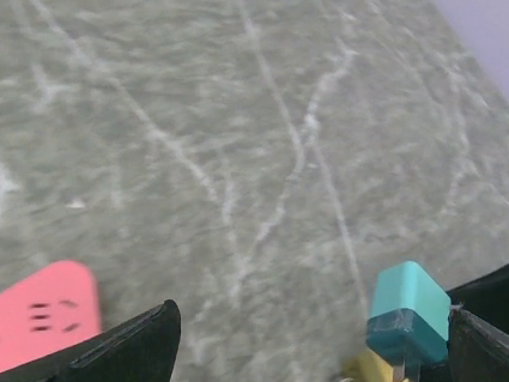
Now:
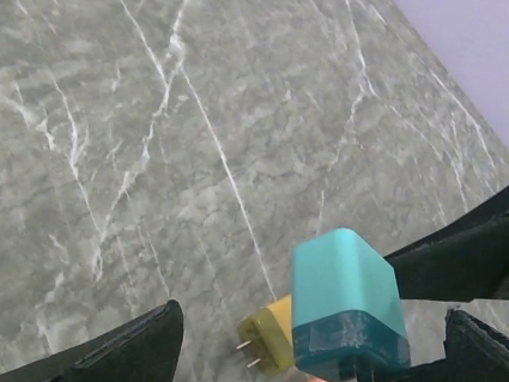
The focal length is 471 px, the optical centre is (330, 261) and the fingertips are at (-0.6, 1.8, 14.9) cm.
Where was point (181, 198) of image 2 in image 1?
[304, 248]
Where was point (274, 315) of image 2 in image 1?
[373, 357]
